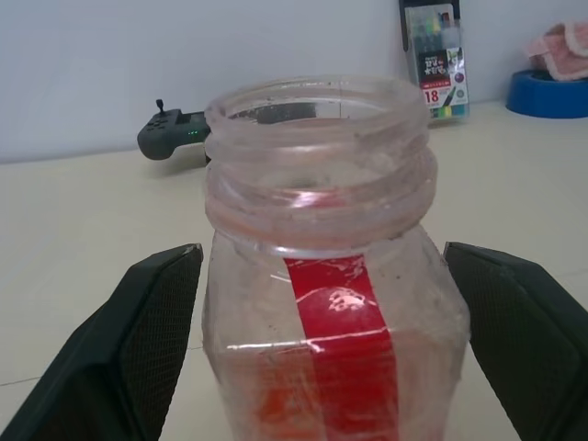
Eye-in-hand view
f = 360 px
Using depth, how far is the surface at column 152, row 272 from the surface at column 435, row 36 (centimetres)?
Around 52 centimetres
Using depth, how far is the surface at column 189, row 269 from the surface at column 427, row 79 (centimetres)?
Around 48 centimetres
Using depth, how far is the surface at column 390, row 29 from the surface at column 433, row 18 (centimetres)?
Around 6 centimetres
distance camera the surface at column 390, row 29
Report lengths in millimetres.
Around 498 millimetres
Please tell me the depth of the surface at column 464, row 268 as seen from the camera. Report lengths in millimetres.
Around 88 millimetres
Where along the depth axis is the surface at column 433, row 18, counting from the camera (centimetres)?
Around 48 centimetres
